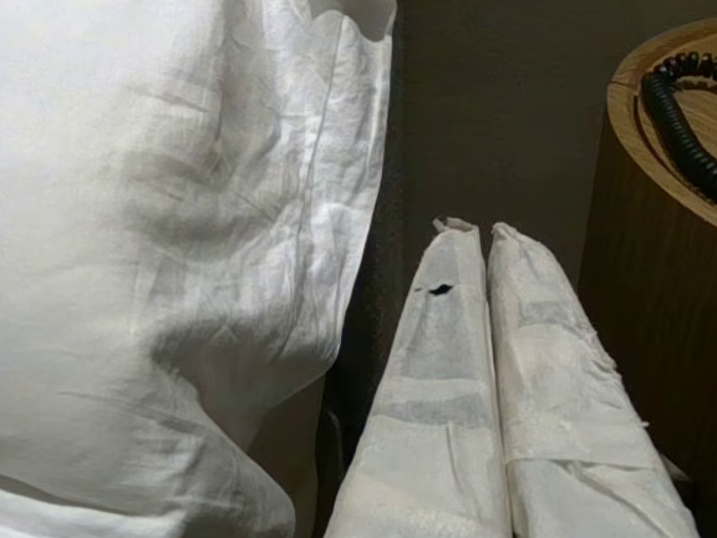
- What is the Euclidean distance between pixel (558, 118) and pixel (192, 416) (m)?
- About 0.593 metres, straight-line.
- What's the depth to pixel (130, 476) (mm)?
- Depth: 279 millimetres.
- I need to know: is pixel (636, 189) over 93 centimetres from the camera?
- No.
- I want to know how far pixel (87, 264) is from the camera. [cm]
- The camera is 29.2 centimetres from pixel (87, 264).
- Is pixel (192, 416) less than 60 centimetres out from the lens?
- Yes.
